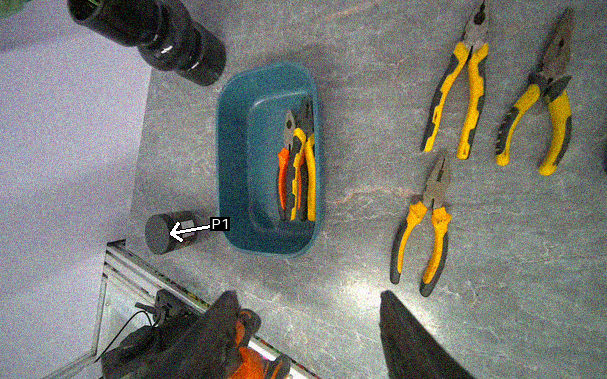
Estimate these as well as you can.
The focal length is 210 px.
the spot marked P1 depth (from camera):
38 cm
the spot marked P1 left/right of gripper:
left
